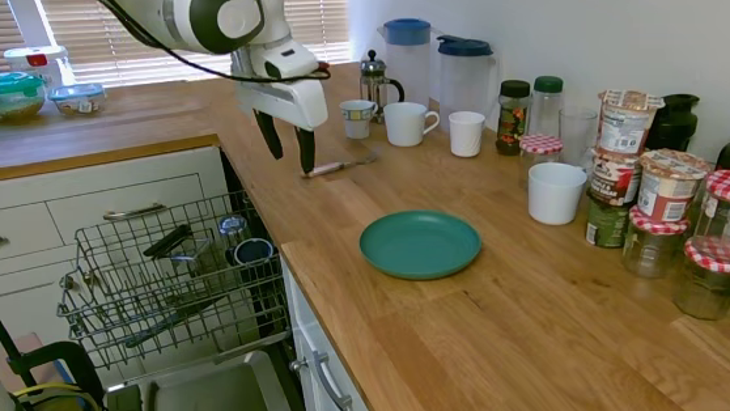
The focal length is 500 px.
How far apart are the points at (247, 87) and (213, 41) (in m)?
0.187
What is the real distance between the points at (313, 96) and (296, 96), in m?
0.026
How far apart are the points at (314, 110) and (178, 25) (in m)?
0.201
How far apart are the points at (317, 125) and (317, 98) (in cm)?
3.8
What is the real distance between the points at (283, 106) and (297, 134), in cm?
4.8
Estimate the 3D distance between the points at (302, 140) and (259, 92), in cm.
10.1
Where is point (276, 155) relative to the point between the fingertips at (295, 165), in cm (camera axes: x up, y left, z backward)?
2.0, 3.5, -1.0
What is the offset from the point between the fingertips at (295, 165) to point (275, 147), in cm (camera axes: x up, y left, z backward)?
3.2, 3.5, -0.2
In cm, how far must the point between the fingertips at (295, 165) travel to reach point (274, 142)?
5.4
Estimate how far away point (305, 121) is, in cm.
74.4
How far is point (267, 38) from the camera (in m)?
0.705
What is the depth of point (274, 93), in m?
0.771
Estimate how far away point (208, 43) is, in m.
0.624
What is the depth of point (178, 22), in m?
0.611
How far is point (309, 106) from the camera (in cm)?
73.3
